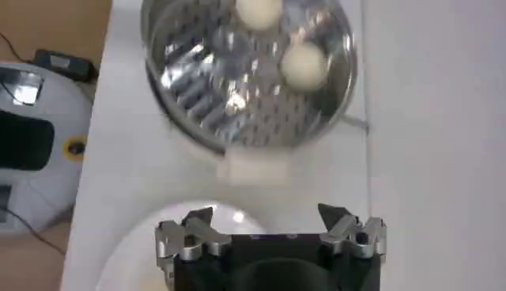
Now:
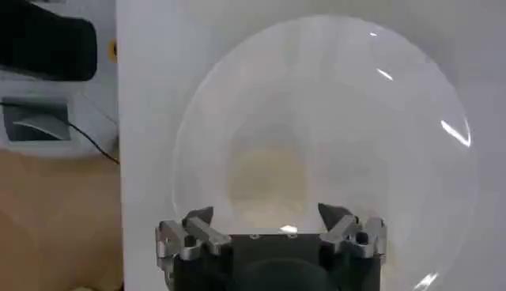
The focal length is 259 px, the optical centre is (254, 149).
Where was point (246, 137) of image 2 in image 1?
[149, 268]
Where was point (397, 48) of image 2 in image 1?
[242, 218]
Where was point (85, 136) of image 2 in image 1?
[21, 220]
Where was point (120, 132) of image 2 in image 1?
[67, 263]
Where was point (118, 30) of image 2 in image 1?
[77, 199]
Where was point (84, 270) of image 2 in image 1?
out of view
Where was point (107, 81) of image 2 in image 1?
[55, 172]
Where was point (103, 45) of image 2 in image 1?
[59, 142]
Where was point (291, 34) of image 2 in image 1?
[181, 211]
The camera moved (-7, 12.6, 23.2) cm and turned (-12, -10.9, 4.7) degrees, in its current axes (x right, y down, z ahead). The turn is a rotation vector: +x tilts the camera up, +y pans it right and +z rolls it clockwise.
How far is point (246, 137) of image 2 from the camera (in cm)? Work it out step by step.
Match in image 1: (149, 268)
Lens distortion: small
With the camera's turn undone = (149, 268) rotated by (12, 10.9, -4.7) degrees = (215, 208)
Parallax in y = 208 - 137 = 71 px
Pixels from centre = 208 - 149 = 59 px
Depth = (focal length * move down - pixels from centre * move ahead) / parallax = (259 * 12.6 - 59 * 23.2) / 71 = (3263.4 - 1368.8) / 71 = 1894.6 / 71 = 26.7 cm
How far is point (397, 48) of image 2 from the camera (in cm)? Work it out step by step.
Match in image 1: (242, 218)
Lens distortion: small
With the camera's turn undone = (242, 218) rotated by (12, 10.9, -4.7) degrees = (295, 161)
Parallax in y = 161 - 48 = 113 px
Pixels from centre = 161 - 149 = 12 px
Depth = (focal length * move down - pixels from centre * move ahead) / parallax = (259 * 12.6 - 12 * 23.2) / 113 = (3263.4 - 278.4) / 113 = 2985 / 113 = 26.4 cm
